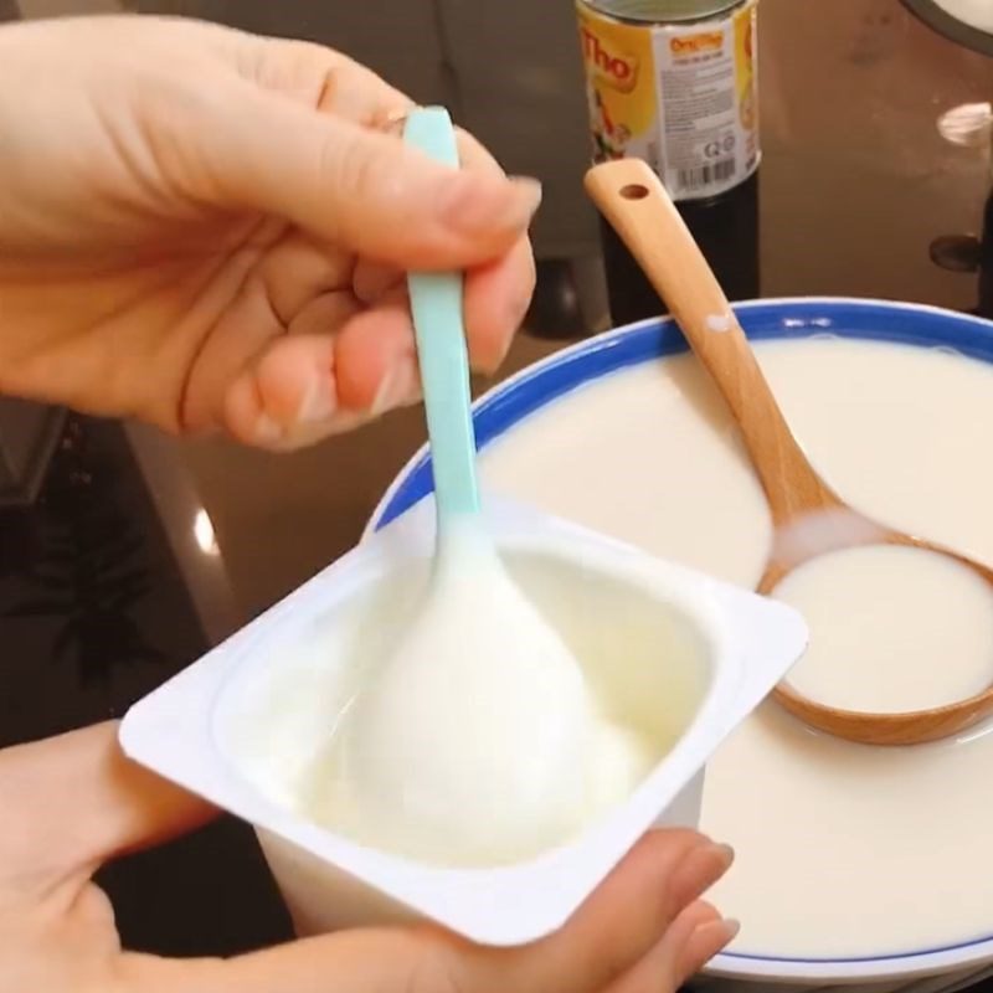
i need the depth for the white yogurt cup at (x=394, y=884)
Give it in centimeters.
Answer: Approximately 30.2cm
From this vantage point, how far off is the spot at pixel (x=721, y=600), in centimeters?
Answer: Approximately 34.0cm
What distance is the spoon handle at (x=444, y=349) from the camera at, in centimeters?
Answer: Approximately 36.7cm
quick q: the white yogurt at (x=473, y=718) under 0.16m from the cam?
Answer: No
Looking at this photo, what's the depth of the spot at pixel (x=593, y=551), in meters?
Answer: Approximately 0.356m
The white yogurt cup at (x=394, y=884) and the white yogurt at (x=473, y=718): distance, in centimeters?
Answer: Approximately 4.4cm
